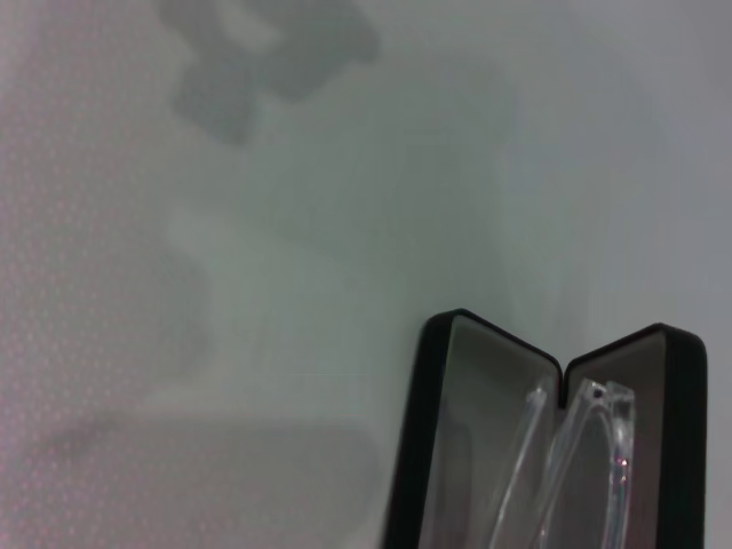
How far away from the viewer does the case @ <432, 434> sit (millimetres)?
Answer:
228 mm.
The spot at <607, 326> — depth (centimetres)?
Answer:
33.3 cm.
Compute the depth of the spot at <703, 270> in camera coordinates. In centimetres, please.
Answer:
41.5 cm.
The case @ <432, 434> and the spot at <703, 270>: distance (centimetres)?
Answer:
26.3 cm.
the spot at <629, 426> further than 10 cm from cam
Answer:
Yes.
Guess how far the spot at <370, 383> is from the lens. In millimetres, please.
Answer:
239 mm.
